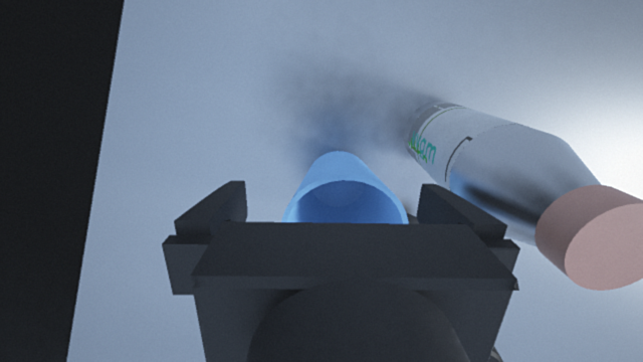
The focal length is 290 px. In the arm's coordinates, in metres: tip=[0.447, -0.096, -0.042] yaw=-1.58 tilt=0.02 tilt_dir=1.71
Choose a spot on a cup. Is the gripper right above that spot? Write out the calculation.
Cup: pixel (344, 194)
Spot straight below the gripper: (331, 172)
Offset right in the image ≈ 0.013 m
Offset up in the image ≈ -0.040 m
Image right, in the arm's axes = (cos(yaw), sin(yaw)) = (cos(-1.58), sin(-1.58)) = (-0.009, -1.000)
Image up, in the arm's axes = (-sin(yaw), cos(yaw)) = (1.000, -0.009)
Move = offset right × image right + offset up × image up = 0.013 × (-0.009, -1.000) + (-0.040) × (1.000, -0.009) = (-0.040, -0.013) m
Goal = tip + move = (0.447, -0.096) + (-0.040, -0.013) = (0.407, -0.109) m
Distance to move = √((-0.040)² + (-0.013)²) = 0.042 m
Lined up (within 0.02 m)? 0.042 ≥ 0.02, so no
